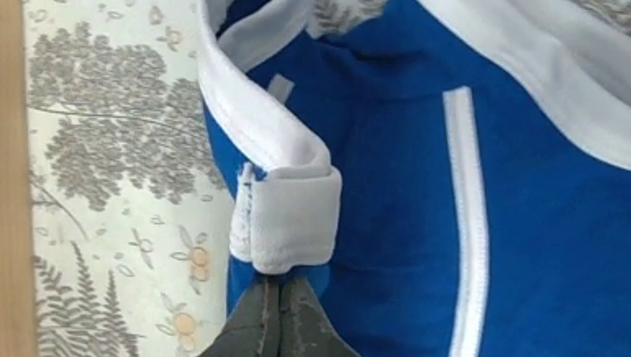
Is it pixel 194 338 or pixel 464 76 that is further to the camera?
pixel 194 338

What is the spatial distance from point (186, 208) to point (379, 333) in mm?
105

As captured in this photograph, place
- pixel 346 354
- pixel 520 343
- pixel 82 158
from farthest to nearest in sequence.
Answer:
1. pixel 82 158
2. pixel 520 343
3. pixel 346 354

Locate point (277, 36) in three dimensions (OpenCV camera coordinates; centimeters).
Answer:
(-1.2, -4.5, 22.9)

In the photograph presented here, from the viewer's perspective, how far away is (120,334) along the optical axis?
1.170 feet

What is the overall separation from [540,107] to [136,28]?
17.9 centimetres

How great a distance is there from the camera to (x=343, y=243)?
0.284 metres

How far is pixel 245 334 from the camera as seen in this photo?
107 mm

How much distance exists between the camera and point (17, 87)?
0.352 meters

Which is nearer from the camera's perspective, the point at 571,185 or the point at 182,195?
the point at 571,185

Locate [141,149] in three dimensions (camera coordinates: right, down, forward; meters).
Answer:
(-0.081, -0.013, 0.328)

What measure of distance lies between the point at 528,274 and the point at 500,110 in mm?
58

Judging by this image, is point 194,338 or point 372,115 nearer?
point 372,115

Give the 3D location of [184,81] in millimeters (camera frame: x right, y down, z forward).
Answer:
(-58, -42, 310)

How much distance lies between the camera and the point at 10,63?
13.62 inches

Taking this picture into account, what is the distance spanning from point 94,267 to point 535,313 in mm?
218

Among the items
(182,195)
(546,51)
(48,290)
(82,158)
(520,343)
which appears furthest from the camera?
(48,290)

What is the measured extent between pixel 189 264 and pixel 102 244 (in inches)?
2.16

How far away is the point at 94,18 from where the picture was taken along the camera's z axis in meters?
0.329

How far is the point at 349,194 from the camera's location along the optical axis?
0.916ft

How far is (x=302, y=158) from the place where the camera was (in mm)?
156

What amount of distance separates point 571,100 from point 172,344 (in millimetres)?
215

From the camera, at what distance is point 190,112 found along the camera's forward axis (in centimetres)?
31.2
